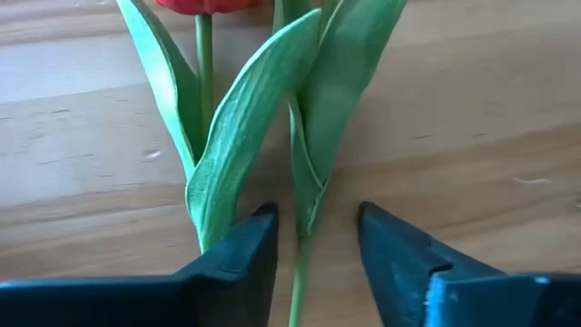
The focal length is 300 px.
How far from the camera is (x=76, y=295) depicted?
0.034 m

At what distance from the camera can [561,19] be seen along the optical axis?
0.311 feet

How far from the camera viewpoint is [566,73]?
0.099 metres

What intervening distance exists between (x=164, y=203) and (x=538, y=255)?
0.147 metres

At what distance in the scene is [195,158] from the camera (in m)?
0.086

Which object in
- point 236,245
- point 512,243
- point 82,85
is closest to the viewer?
point 236,245

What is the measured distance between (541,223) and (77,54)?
175 millimetres

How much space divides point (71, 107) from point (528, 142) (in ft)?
0.519

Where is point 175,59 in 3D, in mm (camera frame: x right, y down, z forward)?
(-35, -30, 85)

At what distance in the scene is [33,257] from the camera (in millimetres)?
109

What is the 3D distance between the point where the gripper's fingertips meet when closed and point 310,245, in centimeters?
1.4

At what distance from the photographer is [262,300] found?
73mm

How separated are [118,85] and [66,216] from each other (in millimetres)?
52

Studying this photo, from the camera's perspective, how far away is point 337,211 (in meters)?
0.109

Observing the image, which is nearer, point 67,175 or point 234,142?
point 234,142

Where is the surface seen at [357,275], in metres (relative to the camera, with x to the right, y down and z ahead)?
(0.024, 0.044, 0.116)

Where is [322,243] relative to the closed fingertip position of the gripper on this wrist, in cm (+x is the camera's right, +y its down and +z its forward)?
(0.0, 1.2, 0.3)

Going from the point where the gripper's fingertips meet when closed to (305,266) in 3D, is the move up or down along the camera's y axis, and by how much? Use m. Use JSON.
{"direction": "down", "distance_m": 0.021}

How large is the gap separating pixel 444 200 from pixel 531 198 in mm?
34

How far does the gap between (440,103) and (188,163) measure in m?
0.085

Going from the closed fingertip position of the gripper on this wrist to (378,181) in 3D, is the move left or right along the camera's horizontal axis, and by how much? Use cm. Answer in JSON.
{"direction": "right", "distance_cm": 1.9}

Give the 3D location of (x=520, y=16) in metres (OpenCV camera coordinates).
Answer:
(0.072, -0.047, 0.094)

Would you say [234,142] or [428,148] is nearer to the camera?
[234,142]

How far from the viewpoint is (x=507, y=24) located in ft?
0.310

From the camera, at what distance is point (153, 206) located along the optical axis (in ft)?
0.347

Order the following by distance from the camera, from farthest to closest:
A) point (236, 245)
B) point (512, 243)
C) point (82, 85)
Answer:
point (512, 243) > point (82, 85) > point (236, 245)
